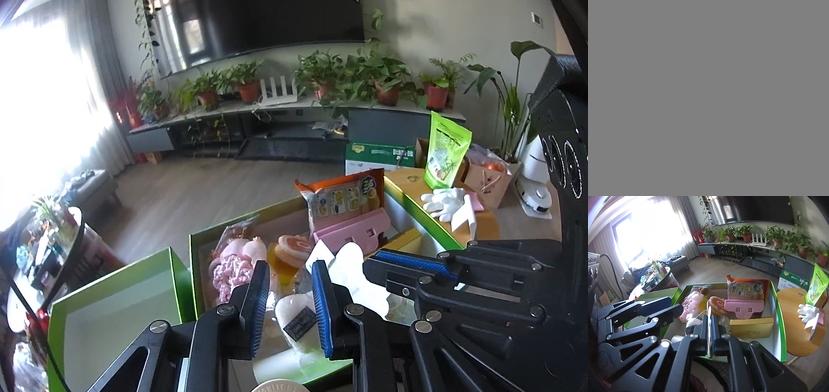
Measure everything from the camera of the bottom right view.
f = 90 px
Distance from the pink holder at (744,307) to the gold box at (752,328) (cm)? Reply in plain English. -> The gold box at (752,328) and the pink holder at (744,307) are 5 cm apart.
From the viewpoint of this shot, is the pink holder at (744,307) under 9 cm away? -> no
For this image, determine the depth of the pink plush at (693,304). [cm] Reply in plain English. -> The pink plush at (693,304) lies at roughly 22 cm from the camera.
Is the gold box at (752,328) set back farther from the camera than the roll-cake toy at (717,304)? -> no
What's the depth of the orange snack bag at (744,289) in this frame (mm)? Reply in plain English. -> The orange snack bag at (744,289) sits 209 mm from the camera.
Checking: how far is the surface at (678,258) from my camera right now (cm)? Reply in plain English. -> From where the picture was taken, the surface at (678,258) is about 179 cm away.
